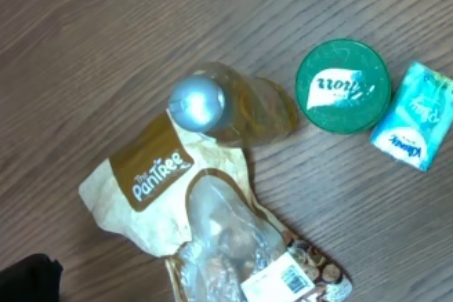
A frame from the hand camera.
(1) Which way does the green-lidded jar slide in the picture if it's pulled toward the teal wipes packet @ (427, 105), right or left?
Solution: Right.
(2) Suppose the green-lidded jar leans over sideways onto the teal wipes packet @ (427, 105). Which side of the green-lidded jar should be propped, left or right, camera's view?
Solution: Right.
